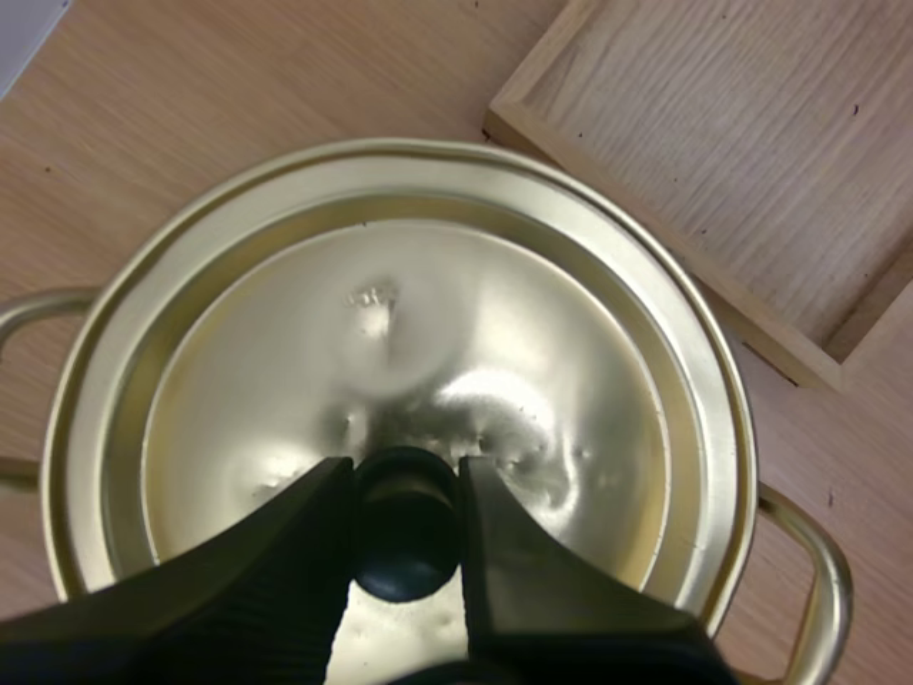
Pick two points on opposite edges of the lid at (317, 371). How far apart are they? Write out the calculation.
Real size ≈ 16.0 cm
Endpoints: (70, 358), (743, 395)
Size in pixels = √((743 - 70)² + (395 - 358)²) = 674 px
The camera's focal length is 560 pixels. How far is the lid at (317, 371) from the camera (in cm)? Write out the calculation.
Depth = focal length · real size / size in pixels = 560 · 16.0 / 674 = 13.3 cm
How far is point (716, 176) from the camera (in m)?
0.21
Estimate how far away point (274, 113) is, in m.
0.21
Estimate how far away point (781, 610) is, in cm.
22.4
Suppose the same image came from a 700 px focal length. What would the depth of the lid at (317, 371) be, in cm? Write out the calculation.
Depth = focal length · real size / size in pixels = 700 · 16.0 / 674 = 16.6 cm
